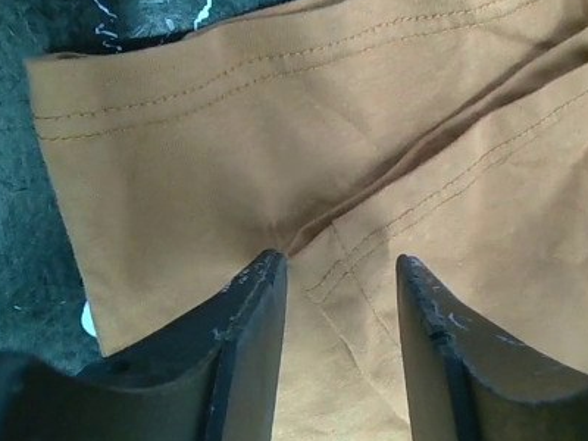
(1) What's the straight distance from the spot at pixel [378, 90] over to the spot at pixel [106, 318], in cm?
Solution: 9.0
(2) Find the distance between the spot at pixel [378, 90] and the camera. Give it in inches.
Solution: 5.8
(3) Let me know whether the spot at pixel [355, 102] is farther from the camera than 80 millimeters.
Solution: yes
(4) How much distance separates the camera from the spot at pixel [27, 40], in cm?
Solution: 12.3
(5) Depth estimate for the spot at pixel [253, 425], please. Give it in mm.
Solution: 104
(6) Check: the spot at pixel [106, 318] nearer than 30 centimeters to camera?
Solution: yes
